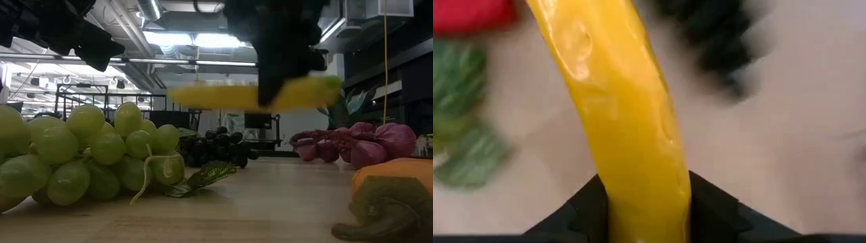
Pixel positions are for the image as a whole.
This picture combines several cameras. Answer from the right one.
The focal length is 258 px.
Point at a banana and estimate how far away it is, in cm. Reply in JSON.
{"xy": [625, 128], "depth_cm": 7.4}
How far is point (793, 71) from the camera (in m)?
0.189
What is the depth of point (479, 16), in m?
0.163
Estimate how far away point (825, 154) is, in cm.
19.1
